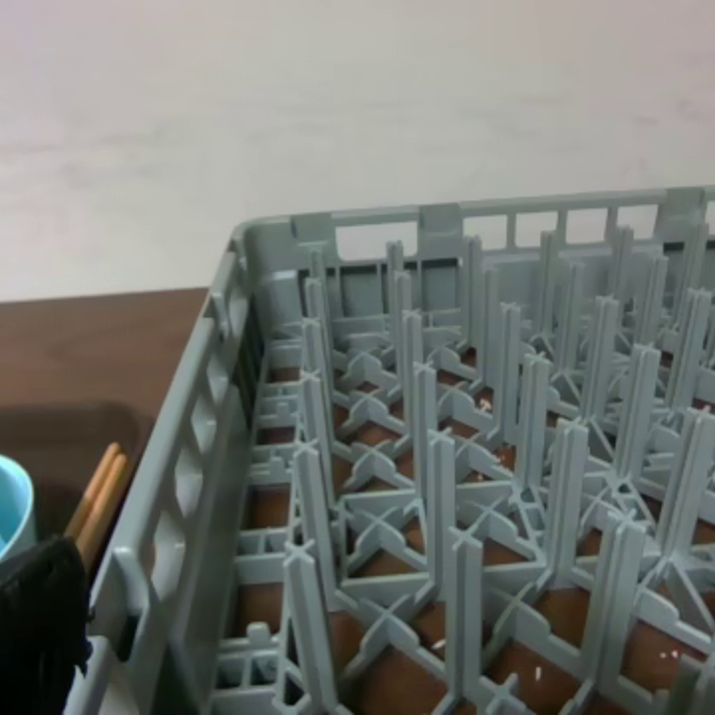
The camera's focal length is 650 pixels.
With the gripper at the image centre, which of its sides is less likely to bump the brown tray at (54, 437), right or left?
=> Right
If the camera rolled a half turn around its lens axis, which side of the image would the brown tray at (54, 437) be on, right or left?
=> Right
